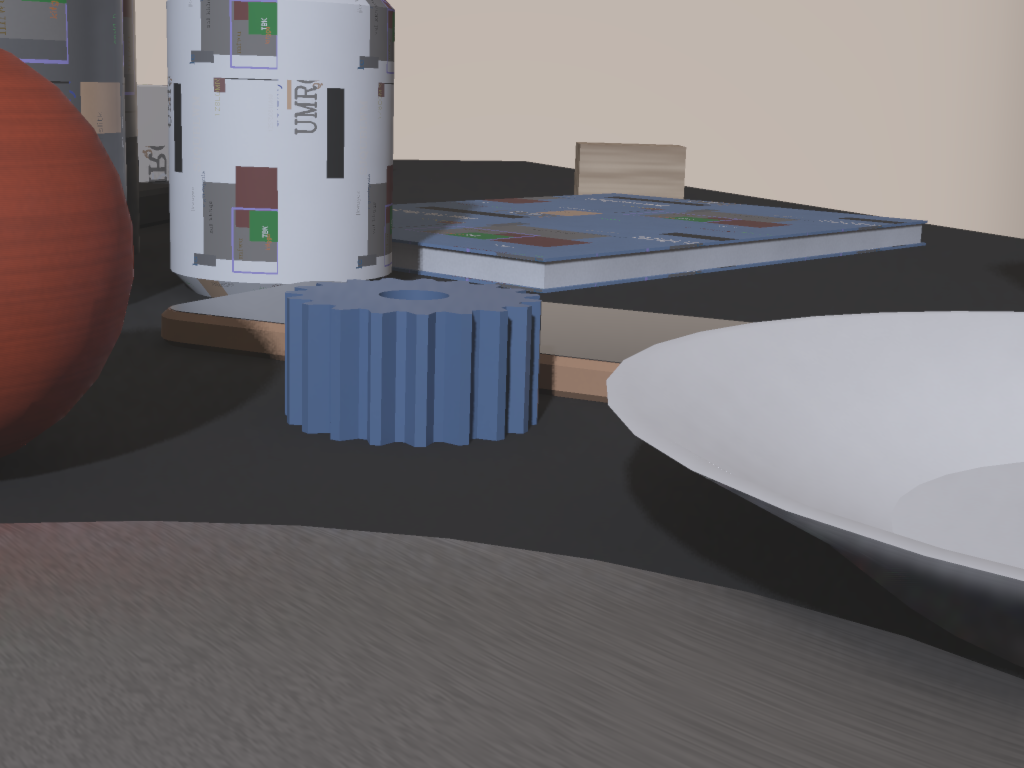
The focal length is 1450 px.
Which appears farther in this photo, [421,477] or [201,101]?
[201,101]

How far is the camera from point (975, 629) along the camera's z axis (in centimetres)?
15.3

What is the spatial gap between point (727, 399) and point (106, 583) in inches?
4.03

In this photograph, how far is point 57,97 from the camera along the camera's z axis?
207 mm

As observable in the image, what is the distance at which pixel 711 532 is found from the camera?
0.202 meters

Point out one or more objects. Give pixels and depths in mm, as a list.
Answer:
- book (621, 239): 495 mm

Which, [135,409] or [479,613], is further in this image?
[135,409]

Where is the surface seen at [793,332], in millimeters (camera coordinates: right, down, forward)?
(47, -9, 244)

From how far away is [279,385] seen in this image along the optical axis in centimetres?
29.1

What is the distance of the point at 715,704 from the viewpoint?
4.58 inches

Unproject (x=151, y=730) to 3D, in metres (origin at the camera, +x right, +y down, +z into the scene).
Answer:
(-0.030, 0.029, 0.120)

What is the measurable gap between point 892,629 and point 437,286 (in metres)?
0.131

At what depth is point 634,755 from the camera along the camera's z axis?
0.111 metres

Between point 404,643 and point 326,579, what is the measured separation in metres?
0.014

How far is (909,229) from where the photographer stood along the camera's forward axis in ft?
1.985

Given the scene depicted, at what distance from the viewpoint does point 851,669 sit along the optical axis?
0.390ft

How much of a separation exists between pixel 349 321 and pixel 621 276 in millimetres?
230

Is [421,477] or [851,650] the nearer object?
[851,650]
